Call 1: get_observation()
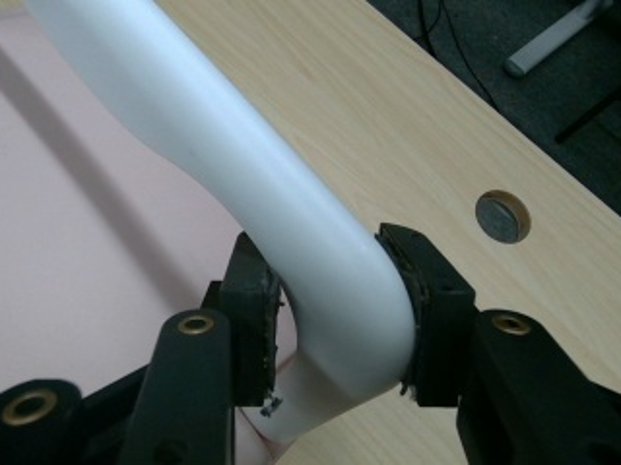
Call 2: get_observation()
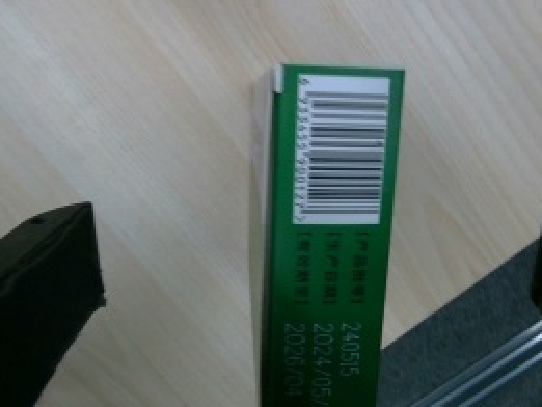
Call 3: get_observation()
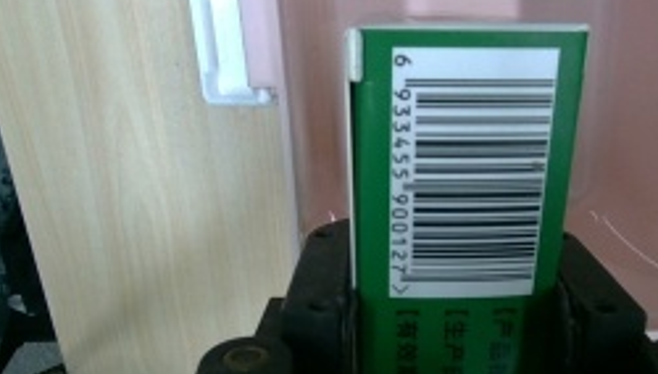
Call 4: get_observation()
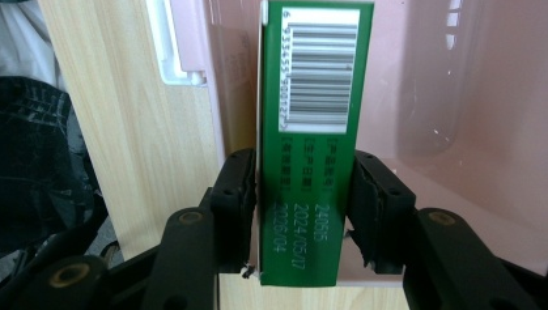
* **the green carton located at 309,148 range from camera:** 2.8 inches
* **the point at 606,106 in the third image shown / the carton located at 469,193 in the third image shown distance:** 10.0 inches
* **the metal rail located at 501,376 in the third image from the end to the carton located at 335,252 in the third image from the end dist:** 46.7 inches
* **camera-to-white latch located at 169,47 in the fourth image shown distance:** 4.5 inches
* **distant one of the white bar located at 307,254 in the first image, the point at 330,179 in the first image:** the point at 330,179 in the first image
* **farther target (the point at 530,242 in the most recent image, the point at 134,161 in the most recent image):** the point at 134,161 in the most recent image
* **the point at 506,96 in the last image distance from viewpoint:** 6.8 inches
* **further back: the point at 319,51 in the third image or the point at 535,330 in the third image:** the point at 319,51 in the third image
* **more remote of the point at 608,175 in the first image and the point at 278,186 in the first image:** the point at 608,175 in the first image
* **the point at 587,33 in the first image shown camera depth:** 55.7 inches
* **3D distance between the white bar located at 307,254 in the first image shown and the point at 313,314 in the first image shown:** 0.5 inches
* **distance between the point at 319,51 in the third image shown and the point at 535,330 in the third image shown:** 9.3 inches
